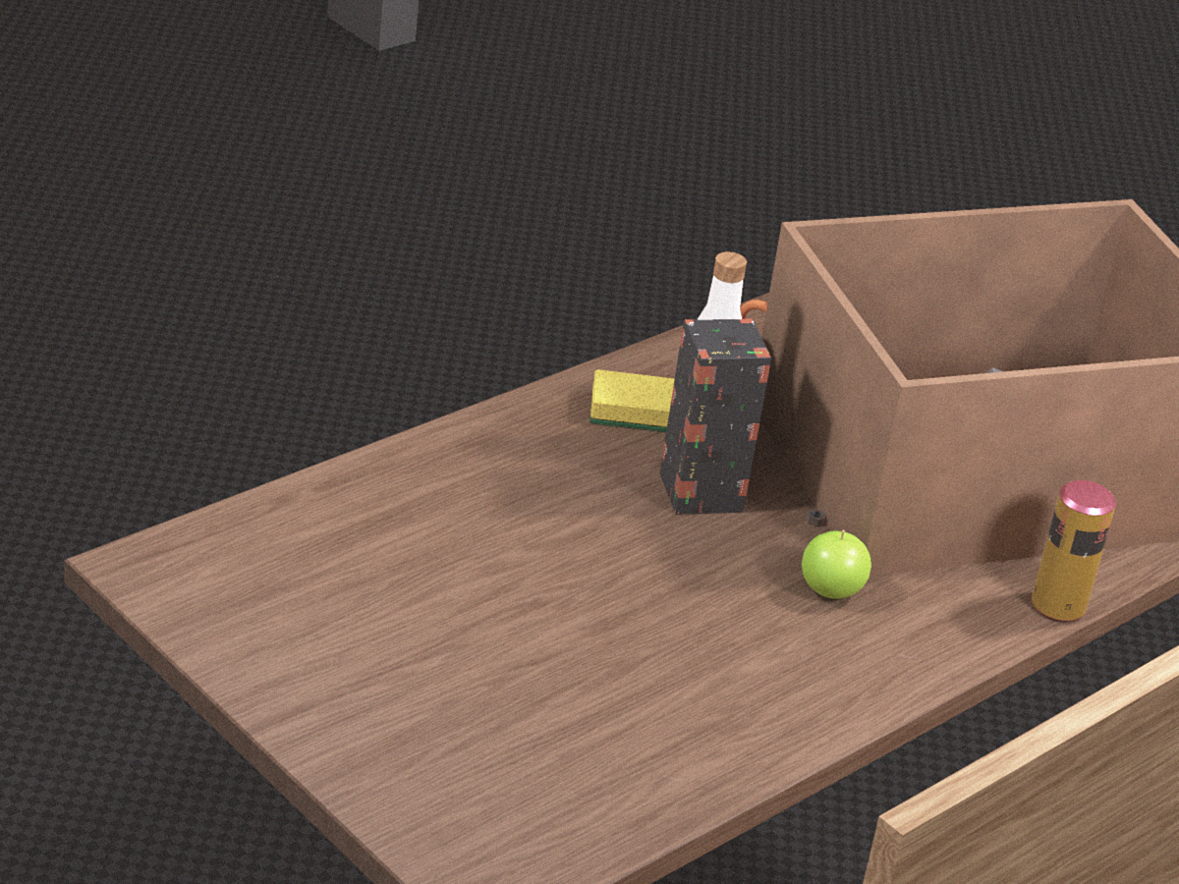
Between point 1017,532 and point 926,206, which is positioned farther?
point 926,206

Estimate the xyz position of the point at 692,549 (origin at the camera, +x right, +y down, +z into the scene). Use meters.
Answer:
(0.099, 0.104, 2.476)

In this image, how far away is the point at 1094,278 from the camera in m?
2.73

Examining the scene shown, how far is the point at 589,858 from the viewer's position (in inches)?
83.04

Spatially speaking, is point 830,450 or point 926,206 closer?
point 830,450

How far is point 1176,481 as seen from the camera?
253.1 cm

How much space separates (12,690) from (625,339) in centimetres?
135.8

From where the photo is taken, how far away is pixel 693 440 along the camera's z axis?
247.0 cm

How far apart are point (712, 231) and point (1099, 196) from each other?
0.84 meters

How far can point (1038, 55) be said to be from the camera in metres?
5.58

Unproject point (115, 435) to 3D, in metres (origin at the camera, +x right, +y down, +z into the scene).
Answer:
(-0.745, -0.010, 4.033)

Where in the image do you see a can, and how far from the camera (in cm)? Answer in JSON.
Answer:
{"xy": [1073, 550], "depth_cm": 239.7}

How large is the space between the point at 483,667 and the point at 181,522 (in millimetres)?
341

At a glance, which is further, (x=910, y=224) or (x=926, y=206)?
(x=926, y=206)

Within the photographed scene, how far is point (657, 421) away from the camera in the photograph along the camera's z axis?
262.9 cm

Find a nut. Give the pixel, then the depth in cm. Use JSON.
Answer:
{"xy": [815, 518], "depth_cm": 252.8}

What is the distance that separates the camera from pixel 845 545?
2.41 m

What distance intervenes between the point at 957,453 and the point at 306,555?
2.031ft

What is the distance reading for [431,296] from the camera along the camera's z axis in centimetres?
448.2
